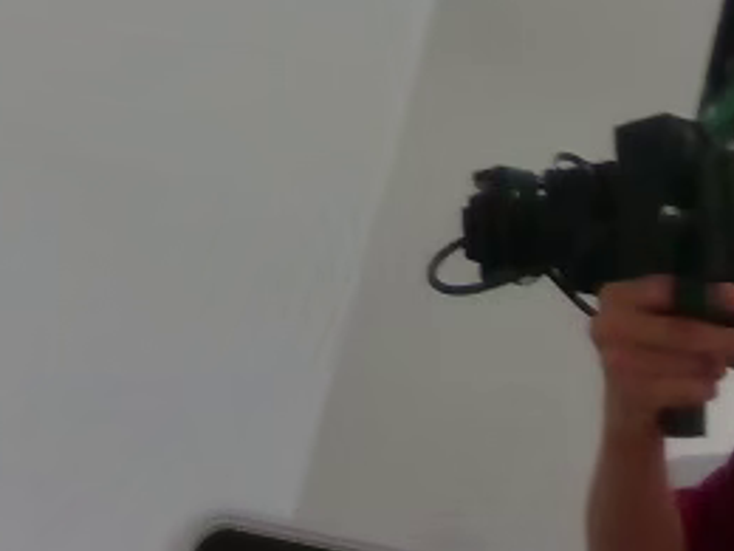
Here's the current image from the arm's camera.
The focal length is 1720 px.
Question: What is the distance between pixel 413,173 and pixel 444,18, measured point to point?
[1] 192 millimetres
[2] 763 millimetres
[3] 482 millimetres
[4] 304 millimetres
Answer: 1

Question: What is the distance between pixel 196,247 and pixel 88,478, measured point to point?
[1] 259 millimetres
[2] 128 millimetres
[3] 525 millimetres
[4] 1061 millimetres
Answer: 2

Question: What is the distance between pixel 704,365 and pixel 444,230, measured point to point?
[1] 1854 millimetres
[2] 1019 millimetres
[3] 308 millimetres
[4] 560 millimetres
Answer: 2

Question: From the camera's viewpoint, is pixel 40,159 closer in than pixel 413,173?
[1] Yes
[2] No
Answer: 1

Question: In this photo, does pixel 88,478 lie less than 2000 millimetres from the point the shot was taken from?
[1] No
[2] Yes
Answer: 2

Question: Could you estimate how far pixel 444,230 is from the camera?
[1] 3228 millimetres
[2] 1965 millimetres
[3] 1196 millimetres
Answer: 2

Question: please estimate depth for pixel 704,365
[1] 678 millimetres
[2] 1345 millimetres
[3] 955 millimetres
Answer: 3

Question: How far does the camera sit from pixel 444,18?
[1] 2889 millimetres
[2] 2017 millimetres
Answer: 2

